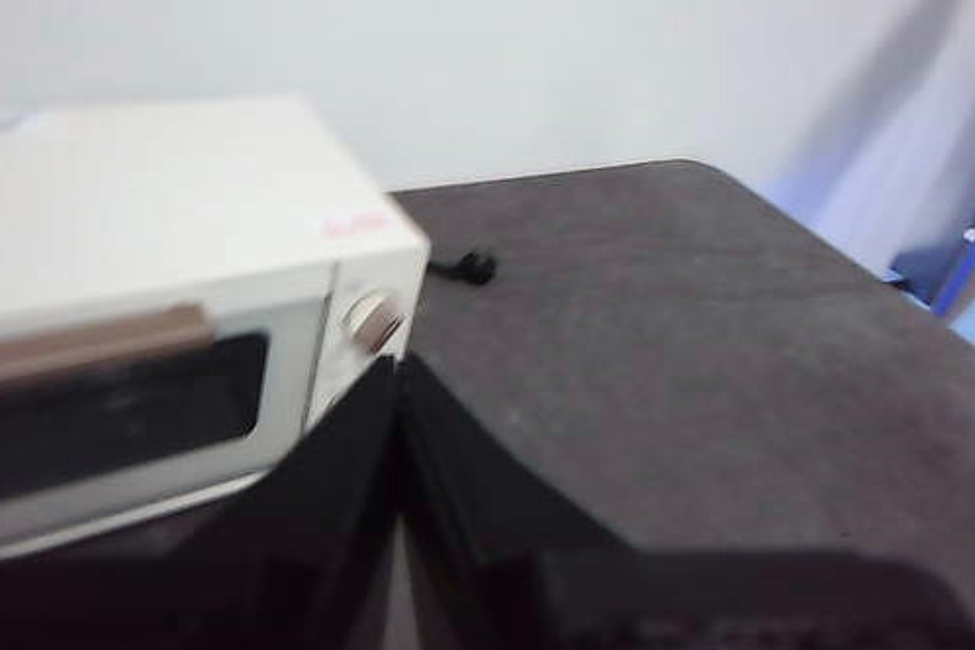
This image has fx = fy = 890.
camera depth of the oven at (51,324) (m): 0.434
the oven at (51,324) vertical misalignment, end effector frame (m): 0.135 down
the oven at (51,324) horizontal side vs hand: left
